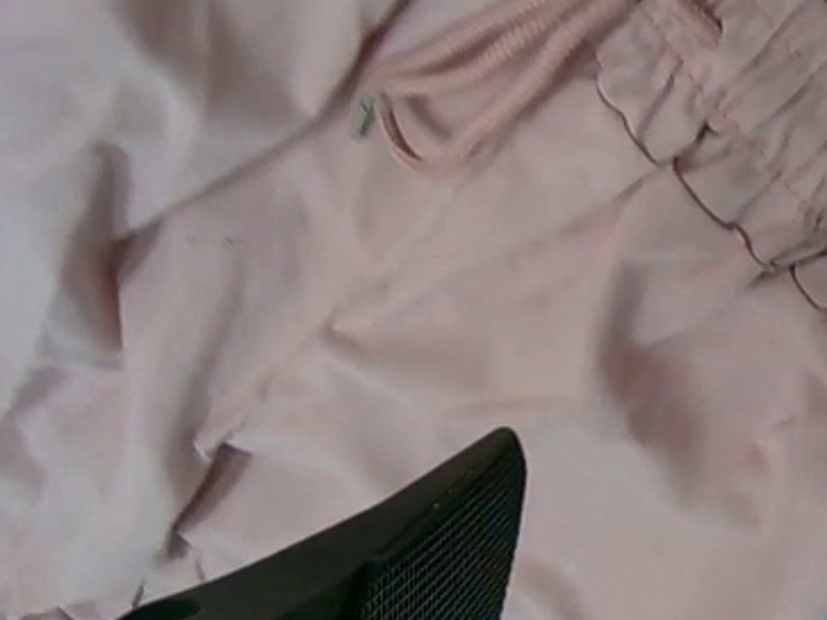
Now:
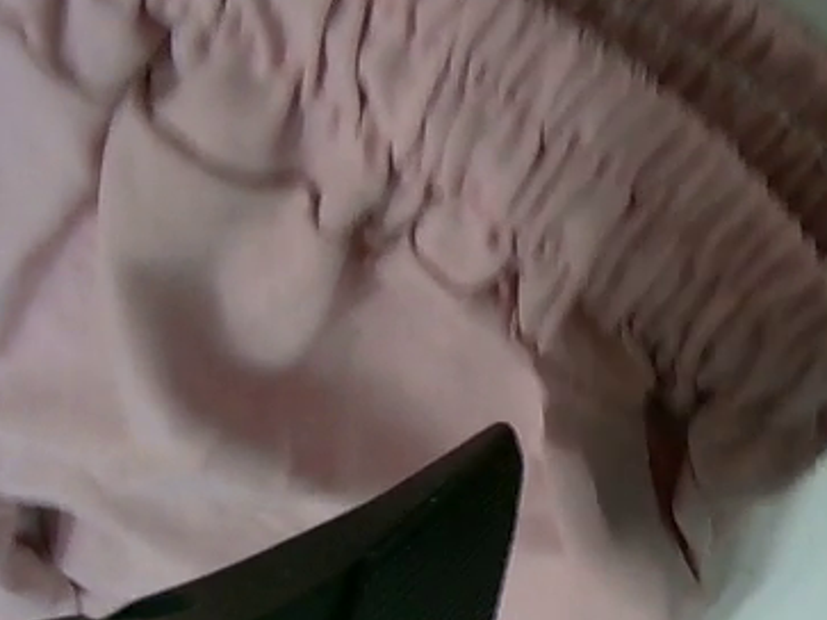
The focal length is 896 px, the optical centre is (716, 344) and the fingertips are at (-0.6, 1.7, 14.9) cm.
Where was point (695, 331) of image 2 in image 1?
out of view
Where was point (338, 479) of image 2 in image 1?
[647, 435]
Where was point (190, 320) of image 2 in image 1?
[625, 306]
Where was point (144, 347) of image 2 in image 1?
[593, 318]
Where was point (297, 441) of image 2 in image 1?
[639, 401]
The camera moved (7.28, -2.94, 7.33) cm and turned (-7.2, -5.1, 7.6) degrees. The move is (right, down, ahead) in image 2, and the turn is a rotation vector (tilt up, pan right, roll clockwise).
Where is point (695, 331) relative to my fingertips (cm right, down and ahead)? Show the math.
In image 1: out of view, so can't triangulate
Depth ≈ 11.0 cm
Right of the camera = (x - centre x) · depth / focal length = (695 - 716) · 11.0 / 896 = -0.3 cm
Down from the camera = (y - centre y) · depth / focal length = (331 - 344) · 11.0 / 896 = -0.2 cm
From the fingertips = (right, down, depth) - fingertips = (-0.3, -0.2, 11.0) - (-0.6, 1.7, 14.9) = (0.3, -1.9, -3.9) cm
Between the fingers? no
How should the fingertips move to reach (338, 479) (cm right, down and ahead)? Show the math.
In image 1: (647, 435)
Lens distortion: small
With the camera's turn undone = (647, 435) rotated by (7.2, 5.1, -7.6) degrees = (732, 325)
Disparity in x = 732 - 338 = 394 px
Pixels from centre = 732 - 716 = 16 px
Depth = (focal length · move right - pixels from centre · move ahead) / disparity = (896 · 7.28 - 16 · 7.33) / 394 = (6522.88 - 117.28) / 394 = 6405.6 / 394 = 16.3 cm
Right of the camera = (x - centre x) · depth / focal length = (338 - 716) · 16.3 / 896 = -6.9 cm
Down from the camera = (y - centre y) · depth / focal length = (479 - 344) · 16.3 / 896 = 2.5 cm
From the fingertips = (right, down, depth) - fingertips = (-6.9, 2.5, 16.3) - (-0.6, 1.7, 14.9) = (-6.3, 0.8, 1.4) cm
Between the fingers? no
